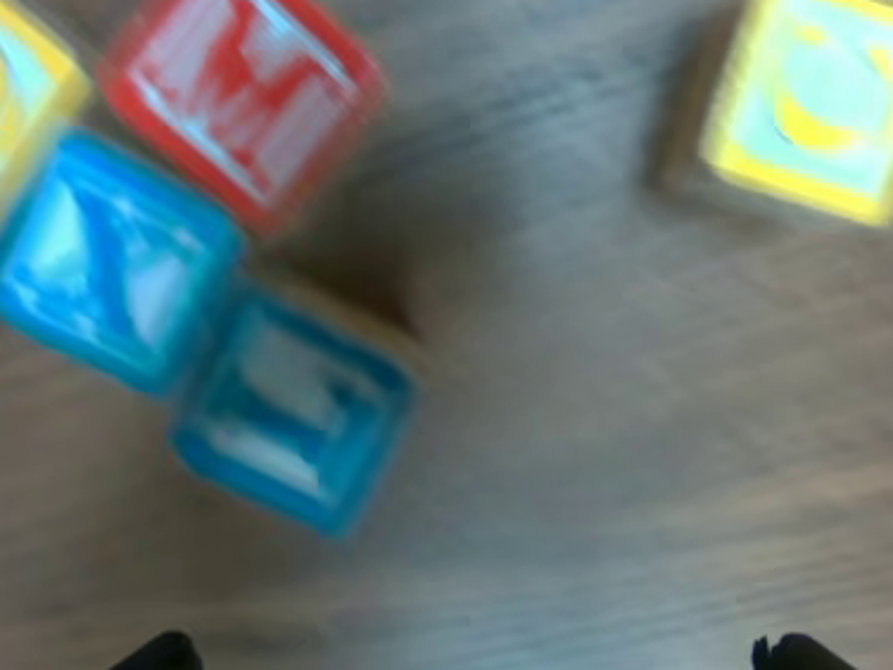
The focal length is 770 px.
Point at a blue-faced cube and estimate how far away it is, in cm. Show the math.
Position in the image: (115, 255)
Endpoints: (17, 211), (215, 320)
Span in pixels = sqrt((215 - 17)^2 + (320 - 211)^2) = 226 px
Actual span ≈ 3.2 cm
Distance from the camera = focal length * actual span / span in pixels = 770 * 3.2 / 226 = 10.9 cm
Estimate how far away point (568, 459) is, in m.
0.156
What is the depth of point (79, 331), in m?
0.115
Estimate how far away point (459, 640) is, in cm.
16.4
